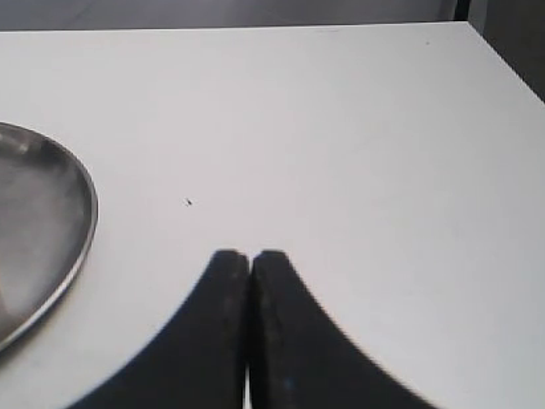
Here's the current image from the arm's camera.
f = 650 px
The range from the camera to the spot at (x=273, y=166) is 46.8 cm.
Ranking the spot at (x=261, y=112) and the spot at (x=300, y=288) by depth, the farther comes out as the spot at (x=261, y=112).
Measured in 3D, the distance from the spot at (x=183, y=291) to the spot at (x=206, y=173) is 11.4 cm.
Measured point to point, the spot at (x=244, y=36) and the spot at (x=273, y=166) are 23.2 cm apart.
The camera sees the spot at (x=183, y=291) at a depth of 36.9 cm.
Going straight from the spot at (x=261, y=112) to the spot at (x=145, y=302) covers 21.9 cm.
Between the spot at (x=145, y=302) and the spot at (x=244, y=36), the one closer to the camera is the spot at (x=145, y=302).
